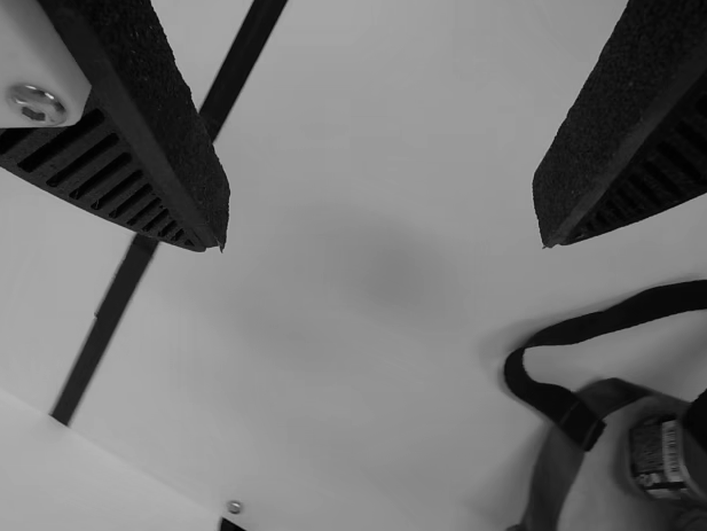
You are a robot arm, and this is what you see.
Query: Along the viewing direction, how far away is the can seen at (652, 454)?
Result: 289 millimetres
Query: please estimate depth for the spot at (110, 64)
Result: 60 millimetres
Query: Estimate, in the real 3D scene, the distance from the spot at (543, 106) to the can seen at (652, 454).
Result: 232 millimetres
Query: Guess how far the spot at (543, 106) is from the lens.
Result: 265 millimetres
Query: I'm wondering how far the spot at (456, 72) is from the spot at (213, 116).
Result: 154 millimetres
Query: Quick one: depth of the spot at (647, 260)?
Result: 287 millimetres
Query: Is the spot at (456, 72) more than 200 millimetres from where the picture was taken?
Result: yes
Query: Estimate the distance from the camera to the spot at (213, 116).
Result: 288 millimetres
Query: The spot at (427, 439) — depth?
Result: 347 millimetres
